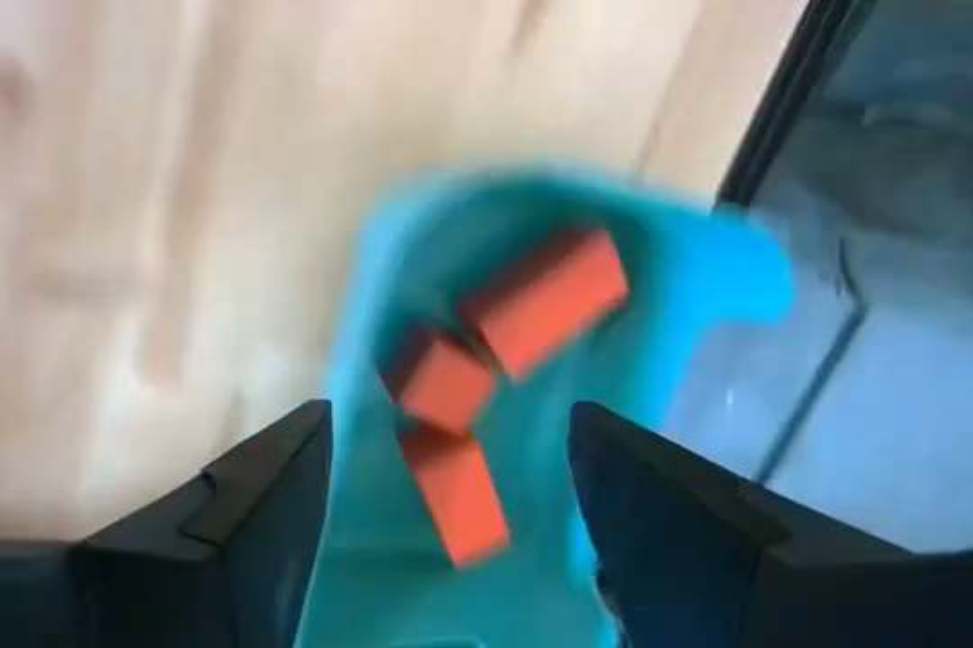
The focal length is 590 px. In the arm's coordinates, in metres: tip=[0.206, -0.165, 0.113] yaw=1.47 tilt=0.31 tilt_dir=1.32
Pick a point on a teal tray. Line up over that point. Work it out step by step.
Teal tray: pixel (458, 224)
Going straight down, the gripper lands at: (330, 252)
Gap right in the picture ~ 0.051 m
Gap up in the picture ~ 0.008 m
Picture right, in the arm's axes = (cos(yaw), sin(yaw)) = (cos(1.47), sin(1.47)) = (0.101, 0.995)
Picture up, in the arm's axes = (-sin(yaw), cos(yaw)) = (-0.995, 0.101)
Move = gap right * picture right + gap up * picture up = 0.051 * (0.101, 0.995) + 0.008 * (-0.995, 0.101) = (-0.003, 0.052) m
Goal = tip + move = (0.206, -0.165) + (-0.003, 0.052) = (0.203, -0.113) m
Length of the move = sqrt((-0.003)**2 + 0.052**2) = 0.052 m
Lined up before the move (within 0.02 m)? 0.052 >= 0.02, so no
